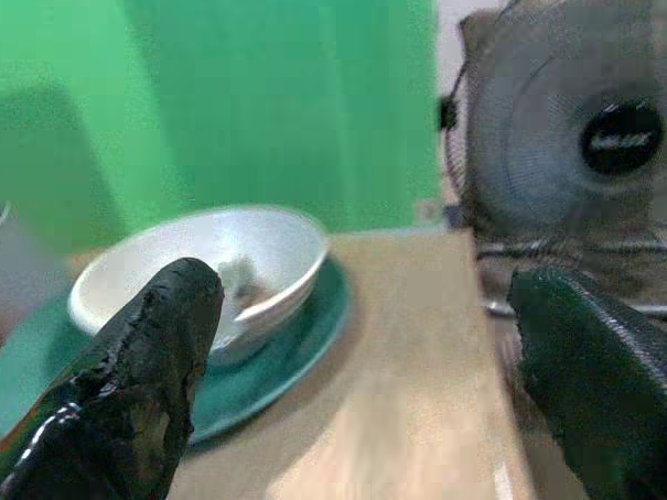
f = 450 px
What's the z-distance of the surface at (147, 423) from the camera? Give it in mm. It's 66 millimeters away.
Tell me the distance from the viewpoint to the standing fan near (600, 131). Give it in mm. Roughly 586 millimeters from the viewpoint.
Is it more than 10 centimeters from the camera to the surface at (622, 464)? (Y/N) N
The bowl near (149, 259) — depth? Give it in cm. 32.3 centimeters, roughly.
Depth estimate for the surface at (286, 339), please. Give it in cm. I'd estimate 28.9 centimeters.
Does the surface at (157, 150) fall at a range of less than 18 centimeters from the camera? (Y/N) N
